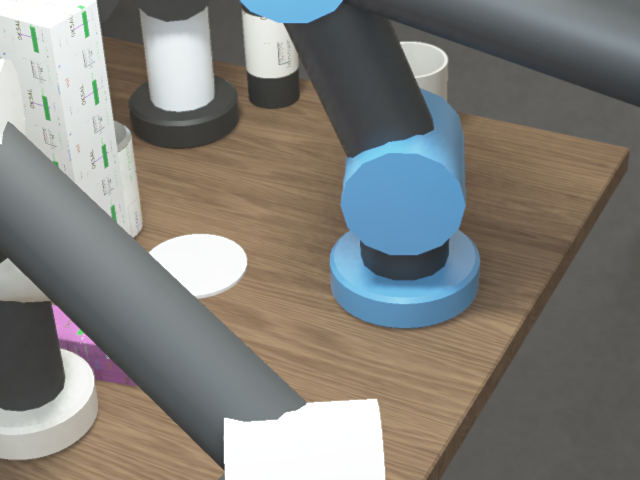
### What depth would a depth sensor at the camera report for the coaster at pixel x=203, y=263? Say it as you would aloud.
Four feet.

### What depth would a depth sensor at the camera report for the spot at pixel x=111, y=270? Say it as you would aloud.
Three feet.

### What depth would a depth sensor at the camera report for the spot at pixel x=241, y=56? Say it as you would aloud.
Ten feet.

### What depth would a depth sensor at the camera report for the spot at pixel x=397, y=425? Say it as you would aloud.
Four feet.

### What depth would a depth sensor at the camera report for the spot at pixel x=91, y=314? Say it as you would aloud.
Three feet.

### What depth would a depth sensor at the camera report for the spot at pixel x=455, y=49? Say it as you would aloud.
Ten feet.

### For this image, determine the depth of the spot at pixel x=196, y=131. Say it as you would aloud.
Five feet.

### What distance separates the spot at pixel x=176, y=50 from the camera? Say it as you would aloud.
Five feet.

